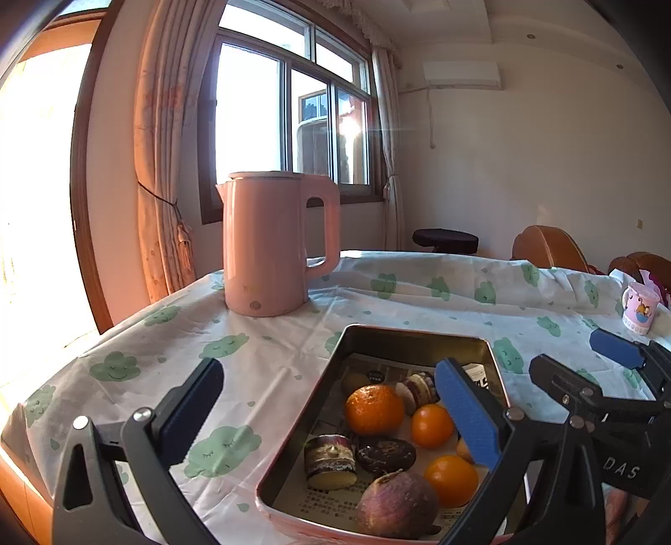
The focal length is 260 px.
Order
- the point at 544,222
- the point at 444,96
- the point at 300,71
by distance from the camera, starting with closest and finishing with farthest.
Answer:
1. the point at 300,71
2. the point at 544,222
3. the point at 444,96

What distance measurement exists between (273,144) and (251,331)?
52.57 inches

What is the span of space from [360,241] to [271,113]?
1234 mm

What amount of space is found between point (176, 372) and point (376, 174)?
2.348 metres

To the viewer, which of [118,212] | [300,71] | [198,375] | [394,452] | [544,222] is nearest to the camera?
[198,375]

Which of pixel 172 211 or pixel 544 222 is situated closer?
pixel 172 211

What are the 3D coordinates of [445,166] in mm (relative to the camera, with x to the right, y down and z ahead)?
(1156, -1186, 2136)

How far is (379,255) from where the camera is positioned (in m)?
0.475

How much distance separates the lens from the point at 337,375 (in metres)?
0.247

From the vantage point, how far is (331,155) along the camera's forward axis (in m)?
1.729

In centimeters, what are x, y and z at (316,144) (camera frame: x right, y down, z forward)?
(-8.0, -101.5, 161.9)

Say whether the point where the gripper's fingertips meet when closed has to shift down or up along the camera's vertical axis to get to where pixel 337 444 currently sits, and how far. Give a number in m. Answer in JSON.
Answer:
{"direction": "down", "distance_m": 0.065}

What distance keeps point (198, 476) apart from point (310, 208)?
1532 mm

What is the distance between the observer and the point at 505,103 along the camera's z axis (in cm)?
152.8

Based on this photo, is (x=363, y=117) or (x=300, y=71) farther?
(x=363, y=117)

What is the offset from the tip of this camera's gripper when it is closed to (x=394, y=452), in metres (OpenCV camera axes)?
(0.043, 0.072, 0.006)

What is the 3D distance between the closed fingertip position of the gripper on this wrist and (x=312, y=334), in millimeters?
198

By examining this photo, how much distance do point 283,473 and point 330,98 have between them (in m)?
2.103

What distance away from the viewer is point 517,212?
73.49 inches

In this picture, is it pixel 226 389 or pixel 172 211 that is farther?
pixel 172 211

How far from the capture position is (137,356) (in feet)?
0.787

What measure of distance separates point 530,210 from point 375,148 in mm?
1614

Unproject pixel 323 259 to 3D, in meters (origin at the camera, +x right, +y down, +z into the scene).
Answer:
(-0.007, -0.046, 0.422)

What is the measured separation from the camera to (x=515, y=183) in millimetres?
1790

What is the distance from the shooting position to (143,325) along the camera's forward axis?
28.0 cm

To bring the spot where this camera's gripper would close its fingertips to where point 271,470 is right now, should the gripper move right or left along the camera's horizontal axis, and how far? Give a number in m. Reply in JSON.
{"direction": "left", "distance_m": 0.031}

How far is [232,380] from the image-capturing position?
24.2 cm
